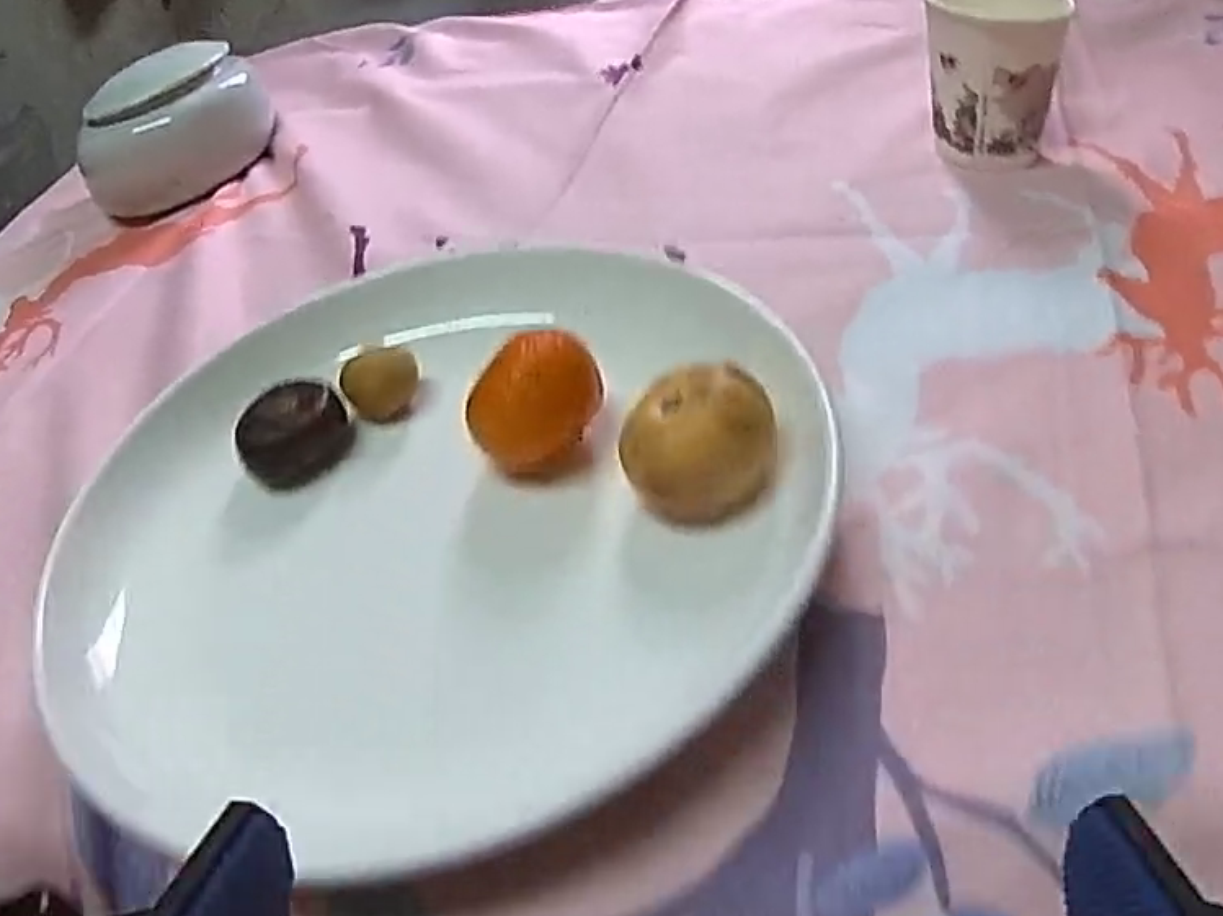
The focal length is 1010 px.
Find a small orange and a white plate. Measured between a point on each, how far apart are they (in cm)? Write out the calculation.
Small orange: at (529, 407), depth: about 29.8 cm
White plate: at (420, 657), depth: about 27.6 cm
Offset across the image: about 7.8 cm
Depth offset = 29.8 - 27.6 = 2.2 cm
Straight-line distance = sqrt(offset across the image^2 + depth offset^2) = sqrt(7.8^2 + 2.2^2) = 8.1 cm
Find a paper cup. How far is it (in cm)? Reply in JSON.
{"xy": [991, 31], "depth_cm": 38.0}
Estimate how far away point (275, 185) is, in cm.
55.0
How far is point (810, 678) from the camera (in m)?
0.260
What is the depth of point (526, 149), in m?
0.520
